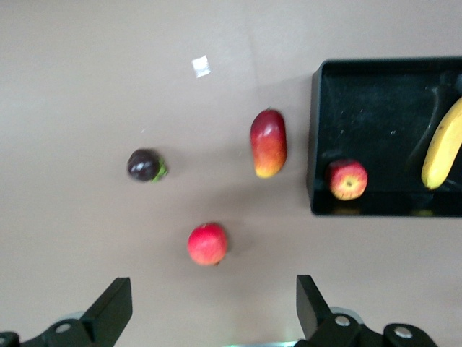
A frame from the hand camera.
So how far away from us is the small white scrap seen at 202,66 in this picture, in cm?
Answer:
Around 49 cm.
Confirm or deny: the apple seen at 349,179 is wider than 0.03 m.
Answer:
Yes.
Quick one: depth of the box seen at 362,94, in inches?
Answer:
Around 19 in.
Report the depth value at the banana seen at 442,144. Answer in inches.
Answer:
Around 18 in.
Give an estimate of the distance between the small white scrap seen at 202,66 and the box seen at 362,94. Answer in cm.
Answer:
Around 28 cm.
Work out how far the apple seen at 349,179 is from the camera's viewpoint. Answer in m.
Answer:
Around 0.47 m.
